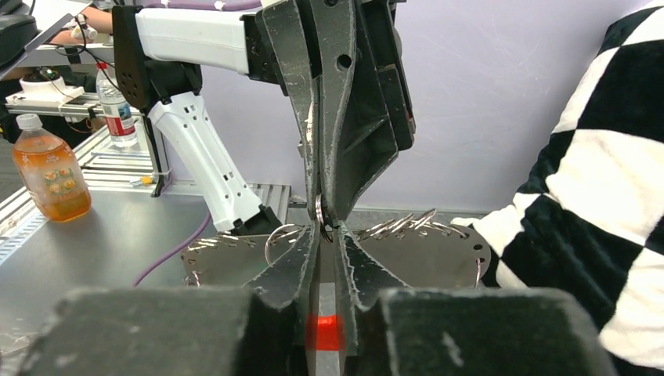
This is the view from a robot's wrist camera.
> I'd like the distance from the camera to the spot at pixel <80, 209>. In cm, please. Roughly is fine. Leave out the unit.
67
> I'd like the distance from the camera to the spot at pixel <458, 112>. In cm, please. Roughly is fine. Leave out the unit.
74
> I'd like the distance from the camera to the spot at pixel <19, 264>. In cm, please. Roughly is fine. Leave out the unit.
57
